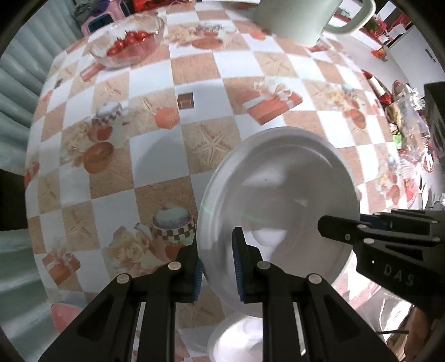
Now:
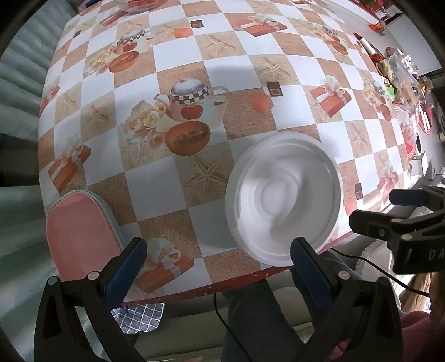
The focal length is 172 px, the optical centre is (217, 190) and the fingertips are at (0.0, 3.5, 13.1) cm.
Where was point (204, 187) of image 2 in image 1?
[191, 318]
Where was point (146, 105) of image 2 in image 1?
[128, 233]
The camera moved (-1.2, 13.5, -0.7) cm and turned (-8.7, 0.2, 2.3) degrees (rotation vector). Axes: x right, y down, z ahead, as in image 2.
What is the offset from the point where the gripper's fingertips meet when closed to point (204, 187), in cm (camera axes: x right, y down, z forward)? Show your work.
In image 1: (191, 318)
Lens distortion: too large to triangulate
Estimated depth ≈ 19.6 cm
Right of the camera = (x - centre x) * depth / focal length = (204 - 217) * 19.6 / 172 = -1.5 cm
Down from the camera = (y - centre y) * depth / focal length = (187 - 190) * 19.6 / 172 = -0.3 cm
From the fingertips = (right, down, depth) - fingertips = (-1.5, -0.3, 19.6) - (0.0, 3.5, 13.1) = (-1.5, -3.8, 6.5) cm
Would closing now pinch that exact spot? no
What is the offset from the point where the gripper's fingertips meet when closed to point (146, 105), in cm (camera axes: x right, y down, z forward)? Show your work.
In image 1: (128, 233)
Lens distortion: too large to triangulate
Estimated depth ≈ 18.5 cm
Right of the camera ≈ -9.0 cm
Down from the camera ≈ -10.8 cm
From the fingertips = (right, down, depth) - fingertips = (-9.0, -10.8, 18.5) - (0.0, 3.5, 13.1) = (-9.0, -14.3, 5.4) cm
Would closing now pinch that exact spot? no
